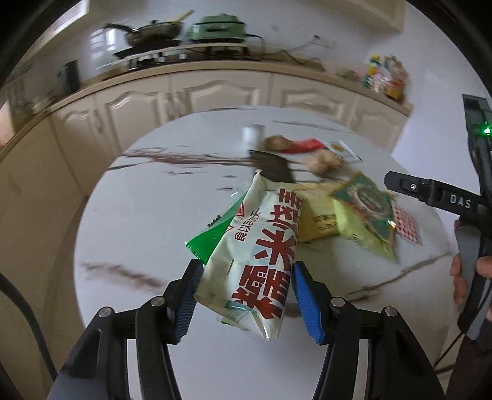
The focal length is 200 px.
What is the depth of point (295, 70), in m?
0.634
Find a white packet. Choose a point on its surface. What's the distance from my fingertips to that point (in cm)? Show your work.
Where the fingertips would meet: at (244, 266), depth ≈ 13.1 cm
White packet: at (245, 281), depth ≈ 10.7 cm
Forward = object depth - fingertip depth = 10.7 - 13.1 = -2.4 cm
Right of the fingertips ≈ 0.0 cm
Down from the fingertips ≈ 0.3 cm
Distance = √(forward² + right² + down²) = √((-2.4)² + 0.0² + 0.3²) = 2.4 cm
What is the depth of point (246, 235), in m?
0.134
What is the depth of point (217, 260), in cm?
11.7
